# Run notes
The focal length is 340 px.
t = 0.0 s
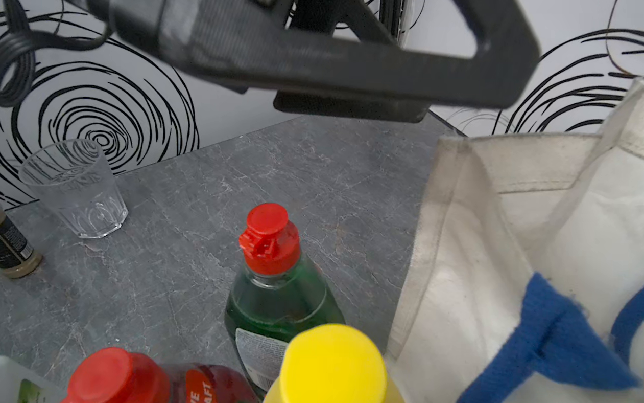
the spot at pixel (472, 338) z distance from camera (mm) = 179
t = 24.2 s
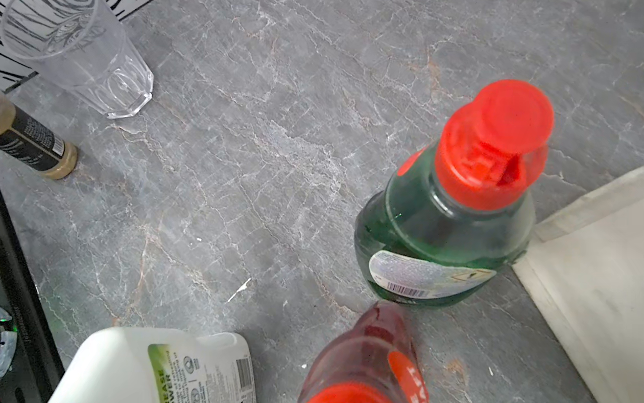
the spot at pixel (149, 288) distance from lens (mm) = 305
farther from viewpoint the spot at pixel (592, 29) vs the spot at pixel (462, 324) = spot at pixel (592, 29)
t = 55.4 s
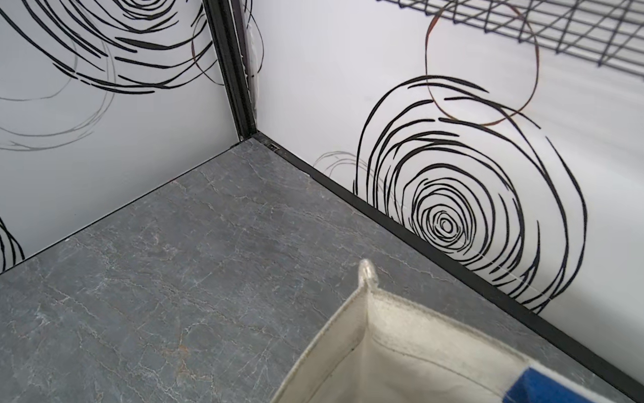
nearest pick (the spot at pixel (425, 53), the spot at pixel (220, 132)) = spot at pixel (425, 53)
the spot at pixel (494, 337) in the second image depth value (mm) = 250
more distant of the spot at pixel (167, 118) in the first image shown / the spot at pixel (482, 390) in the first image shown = spot at pixel (167, 118) in the first image shown
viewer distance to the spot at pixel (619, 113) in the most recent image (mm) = 269
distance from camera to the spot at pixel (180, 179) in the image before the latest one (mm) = 339
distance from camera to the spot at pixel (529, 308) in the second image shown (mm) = 254
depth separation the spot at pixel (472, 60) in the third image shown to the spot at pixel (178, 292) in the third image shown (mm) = 82
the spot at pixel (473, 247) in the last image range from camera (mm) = 431
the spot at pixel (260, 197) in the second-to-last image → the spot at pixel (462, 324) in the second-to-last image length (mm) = 201
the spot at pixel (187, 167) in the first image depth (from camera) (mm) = 549
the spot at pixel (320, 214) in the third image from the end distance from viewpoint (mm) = 467
